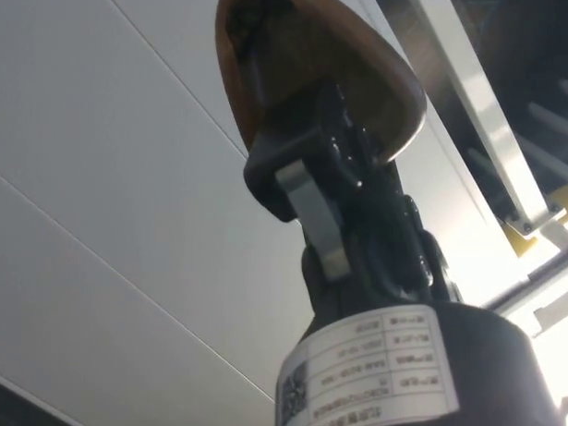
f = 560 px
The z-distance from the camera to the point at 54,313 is 1.32m.
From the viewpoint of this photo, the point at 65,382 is 1.39m away.
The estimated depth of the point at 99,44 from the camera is 1.10m.
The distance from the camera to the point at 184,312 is 1.40m.
